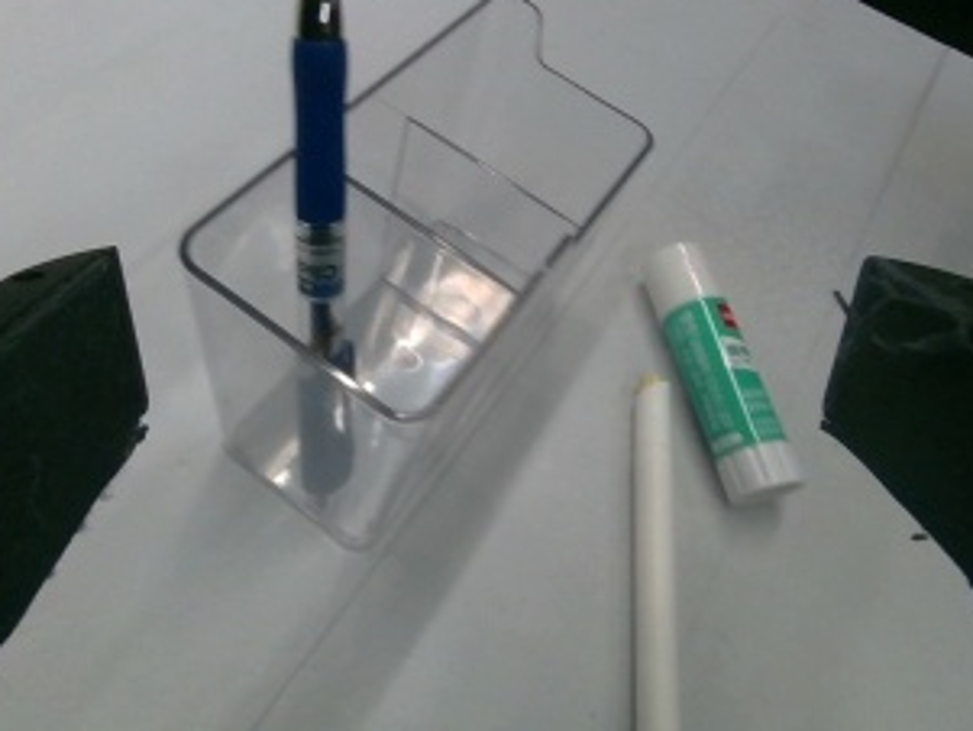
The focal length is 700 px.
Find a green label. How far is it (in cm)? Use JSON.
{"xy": [735, 409], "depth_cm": 23.7}
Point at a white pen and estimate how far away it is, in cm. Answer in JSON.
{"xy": [651, 483], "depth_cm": 23.2}
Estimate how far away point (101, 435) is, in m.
0.078
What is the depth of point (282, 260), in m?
0.172
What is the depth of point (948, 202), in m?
0.351
